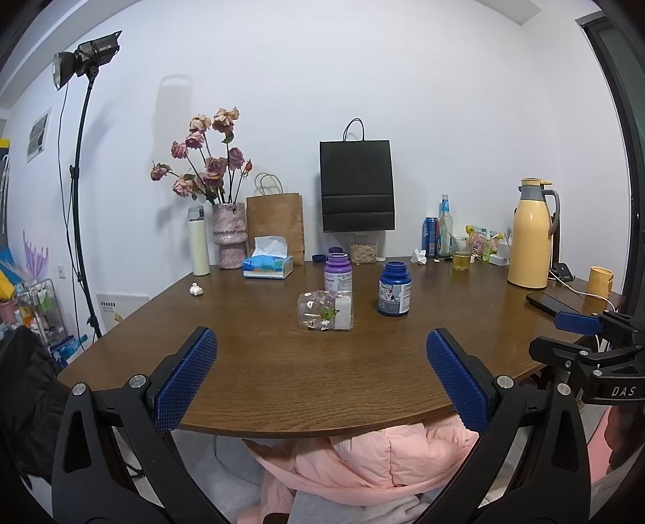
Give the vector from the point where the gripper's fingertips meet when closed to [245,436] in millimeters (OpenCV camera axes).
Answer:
(-75, 147, 63)

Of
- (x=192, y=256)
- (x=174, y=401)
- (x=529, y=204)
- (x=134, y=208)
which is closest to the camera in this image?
(x=174, y=401)

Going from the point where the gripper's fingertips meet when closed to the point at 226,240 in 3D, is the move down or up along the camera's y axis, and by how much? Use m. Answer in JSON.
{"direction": "up", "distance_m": 0.089}

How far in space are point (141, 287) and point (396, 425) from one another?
3.867 feet

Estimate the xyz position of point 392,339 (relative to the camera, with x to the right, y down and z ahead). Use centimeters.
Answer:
(11.4, 13.1, 36.9)

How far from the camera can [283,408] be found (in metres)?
0.229

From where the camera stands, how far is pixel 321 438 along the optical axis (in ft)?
0.723

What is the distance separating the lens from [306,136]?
87.0 centimetres

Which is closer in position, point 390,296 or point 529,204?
point 390,296

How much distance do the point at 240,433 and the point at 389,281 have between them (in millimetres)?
350

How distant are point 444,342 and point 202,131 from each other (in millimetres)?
831

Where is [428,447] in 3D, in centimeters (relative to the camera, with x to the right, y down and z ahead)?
(11.0, 19.5, 18.0)

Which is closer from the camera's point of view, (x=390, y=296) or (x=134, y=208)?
(x=390, y=296)

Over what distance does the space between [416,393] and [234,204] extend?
0.768 m

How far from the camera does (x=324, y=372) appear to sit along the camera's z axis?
0.969ft

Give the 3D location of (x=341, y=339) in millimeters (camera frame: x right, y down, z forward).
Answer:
(33, 131, 378)

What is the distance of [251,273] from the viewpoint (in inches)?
28.45

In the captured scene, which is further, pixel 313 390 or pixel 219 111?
pixel 219 111

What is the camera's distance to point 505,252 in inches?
29.95

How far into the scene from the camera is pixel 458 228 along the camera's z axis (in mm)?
980

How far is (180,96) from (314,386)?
1164 mm

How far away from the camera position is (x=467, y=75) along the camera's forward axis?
0.832 meters

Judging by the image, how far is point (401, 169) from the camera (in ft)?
3.012

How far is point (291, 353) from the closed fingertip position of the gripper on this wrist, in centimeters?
23.8

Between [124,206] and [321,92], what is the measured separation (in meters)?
0.999

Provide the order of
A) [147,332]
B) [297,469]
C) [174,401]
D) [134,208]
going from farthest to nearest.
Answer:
[134,208]
[147,332]
[297,469]
[174,401]

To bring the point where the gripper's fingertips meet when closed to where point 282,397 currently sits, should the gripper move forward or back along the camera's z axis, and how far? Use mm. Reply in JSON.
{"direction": "forward", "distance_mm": 117}
